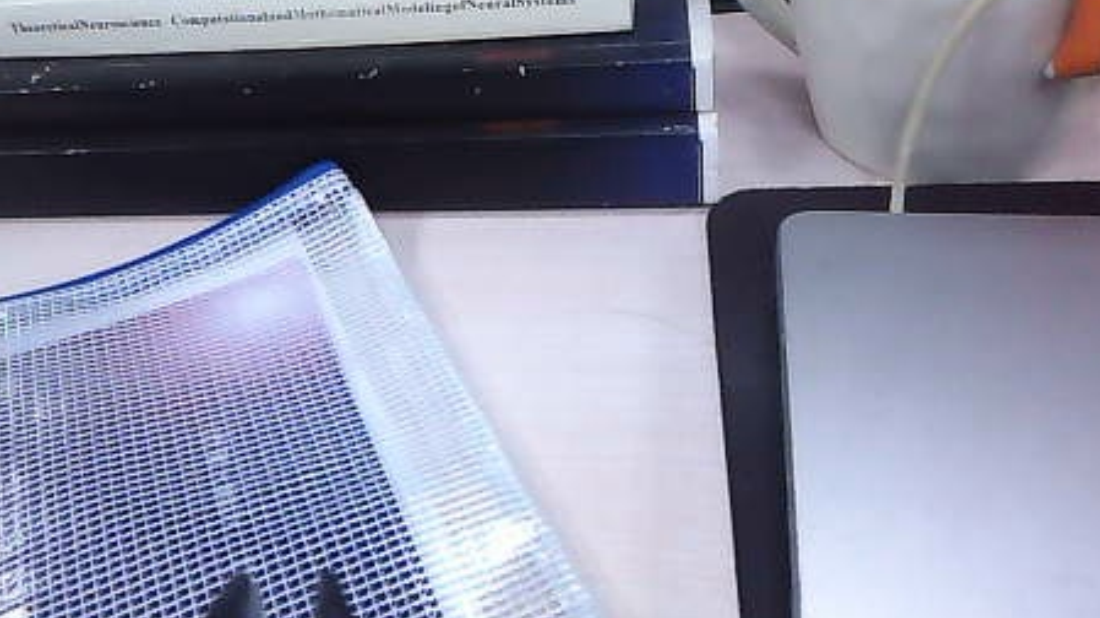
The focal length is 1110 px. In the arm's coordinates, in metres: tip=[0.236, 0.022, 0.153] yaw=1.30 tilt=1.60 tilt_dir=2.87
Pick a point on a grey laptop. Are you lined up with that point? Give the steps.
Grey laptop: pixel (976, 476)
Where the gripper would land, going straight down: below the image
Gap right in the image ≈ 0.109 m
Gap up in the image ≈ 0.104 m
Image right, in the arm's axes = (cos(yaw), sin(yaw)) = (cos(1.30), sin(1.30)) = (0.267, 0.964)
Image up, in the arm's axes = (-sin(yaw), cos(yaw)) = (-0.964, 0.267)
Move = gap right × image right + gap up × image up = 0.109 × (0.267, 0.964) + 0.104 × (-0.964, 0.267) = (-0.071, 0.133) m
Target = tip + move = (0.236, 0.022) + (-0.071, 0.133) = (0.165, 0.155) m
Length of the move = √((-0.071)² + 0.133²) = 0.151 m
Lined up (within 0.02 m)? 0.151 ≥ 0.02, so no
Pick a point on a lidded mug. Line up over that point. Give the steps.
Lidded mug: pixel (937, 8)
Where the gripper would land, going straight down: below the image
Gap right in the image ≈ 0.143 m
Gap up in the image ≈ 0.222 m
Image right, in the arm's axes = (cos(yaw), sin(yaw)) = (cos(1.30), sin(1.30)) = (0.267, 0.964)
Image up, in the arm's axes = (-sin(yaw), cos(yaw)) = (-0.964, 0.267)
Move = gap right × image right + gap up × image up = 0.143 × (0.267, 0.964) + 0.222 × (-0.964, 0.267) = (-0.176, 0.197) m
Target = tip + move = (0.236, 0.022) + (-0.176, 0.197) = (0.060, 0.219) m
Length of the move = √((-0.176)² + 0.197²) = 0.264 m
Lined up to begin with (within 0.02 m)? 0.264 ≥ 0.02, so no
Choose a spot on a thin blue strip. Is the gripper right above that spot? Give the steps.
Thin blue strip: pixel (67, 285)
Where the gripper would land, going straight down: below the image
Gap right in the image ≈ -0.129 m
Gap up in the image ≈ 0.235 m
Image right, in the arm's axes = (cos(yaw), sin(yaw)) = (cos(1.30), sin(1.30)) = (0.267, 0.964)
Image up, in the arm's axes = (-sin(yaw), cos(yaw)) = (-0.964, 0.267)
Move = gap right × image right + gap up × image up = -0.129 × (0.267, 0.964) + 0.235 × (-0.964, 0.267) = (-0.261, -0.062) m
Target = tip + move = (0.236, 0.022) + (-0.261, -0.062) = (-0.025, -0.040) m
Length of the move = √((-0.261)² + (-0.062)²) = 0.268 m
Lined up (within 0.02 m)? 0.268 ≥ 0.02, so no
